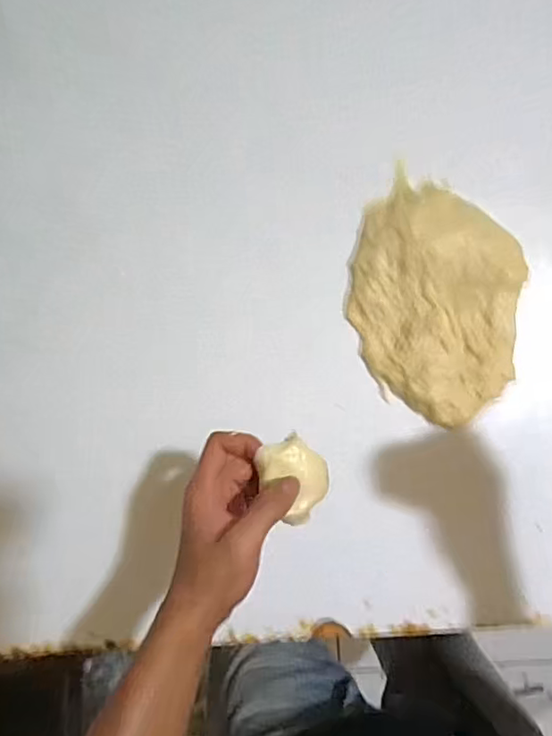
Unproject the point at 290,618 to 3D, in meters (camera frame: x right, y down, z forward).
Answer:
(0.015, 0.261, 0.589)

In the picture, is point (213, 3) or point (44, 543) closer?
point (44, 543)

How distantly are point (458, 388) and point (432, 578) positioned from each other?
19.6 cm

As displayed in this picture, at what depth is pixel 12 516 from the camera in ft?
2.167

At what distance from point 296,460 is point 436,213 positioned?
300mm

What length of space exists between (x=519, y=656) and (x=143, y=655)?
4.334 feet

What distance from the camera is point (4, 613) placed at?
63.2cm

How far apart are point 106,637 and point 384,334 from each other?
0.423 meters

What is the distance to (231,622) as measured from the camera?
58.5 centimetres

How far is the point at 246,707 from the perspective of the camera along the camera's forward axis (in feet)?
1.981

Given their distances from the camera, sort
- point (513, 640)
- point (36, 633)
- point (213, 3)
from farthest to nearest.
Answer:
point (513, 640)
point (213, 3)
point (36, 633)

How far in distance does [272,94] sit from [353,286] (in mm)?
414

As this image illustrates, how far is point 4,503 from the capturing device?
0.657 m

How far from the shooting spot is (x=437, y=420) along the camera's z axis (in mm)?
576

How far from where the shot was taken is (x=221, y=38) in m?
0.836

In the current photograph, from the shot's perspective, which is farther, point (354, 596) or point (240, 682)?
point (240, 682)

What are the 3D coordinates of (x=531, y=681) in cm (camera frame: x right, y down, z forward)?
(59.9, 73.1, 132.0)

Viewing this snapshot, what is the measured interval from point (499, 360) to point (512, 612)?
0.813ft

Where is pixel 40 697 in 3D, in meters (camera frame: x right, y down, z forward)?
(-0.290, 0.405, 0.695)

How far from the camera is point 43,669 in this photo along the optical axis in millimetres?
697

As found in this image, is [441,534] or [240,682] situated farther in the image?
[240,682]

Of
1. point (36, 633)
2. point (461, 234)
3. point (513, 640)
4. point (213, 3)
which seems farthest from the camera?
point (513, 640)

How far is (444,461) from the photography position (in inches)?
23.35
